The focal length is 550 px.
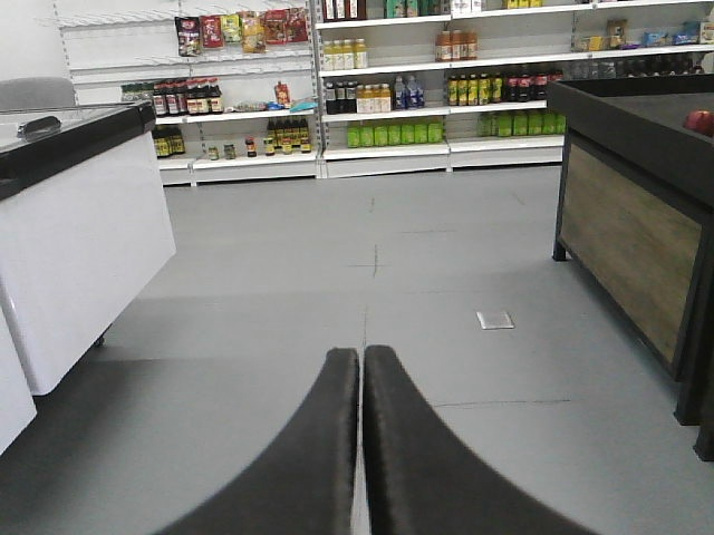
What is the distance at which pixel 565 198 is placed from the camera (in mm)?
2269

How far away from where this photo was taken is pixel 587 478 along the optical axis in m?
1.312

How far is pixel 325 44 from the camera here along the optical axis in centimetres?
374.5

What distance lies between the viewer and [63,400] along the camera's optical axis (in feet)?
5.685

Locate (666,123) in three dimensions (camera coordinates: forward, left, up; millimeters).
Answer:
(1306, -736, 298)

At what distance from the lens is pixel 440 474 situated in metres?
0.071

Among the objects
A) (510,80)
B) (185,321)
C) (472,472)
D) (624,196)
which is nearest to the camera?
(472,472)

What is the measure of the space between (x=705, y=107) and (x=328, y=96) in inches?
99.77

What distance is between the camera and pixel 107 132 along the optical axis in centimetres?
148.2

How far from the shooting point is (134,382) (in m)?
1.794

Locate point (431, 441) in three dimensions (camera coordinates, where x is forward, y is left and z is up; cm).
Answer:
(8.0, -1.1, -2.8)

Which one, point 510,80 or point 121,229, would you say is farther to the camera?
point 510,80

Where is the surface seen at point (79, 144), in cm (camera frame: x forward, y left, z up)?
(134.6, 66.4, 25.5)

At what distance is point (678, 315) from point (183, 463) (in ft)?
4.406

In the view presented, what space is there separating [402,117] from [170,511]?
3.249m

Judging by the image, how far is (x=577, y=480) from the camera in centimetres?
130.7

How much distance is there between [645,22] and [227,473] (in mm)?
4014

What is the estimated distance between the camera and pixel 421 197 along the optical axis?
3412mm

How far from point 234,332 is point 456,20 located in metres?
2.903

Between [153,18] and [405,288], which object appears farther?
[153,18]

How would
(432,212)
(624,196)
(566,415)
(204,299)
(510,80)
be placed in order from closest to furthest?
(566,415) → (624,196) → (204,299) → (432,212) → (510,80)

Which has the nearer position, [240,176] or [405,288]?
[405,288]

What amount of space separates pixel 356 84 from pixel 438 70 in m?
0.620
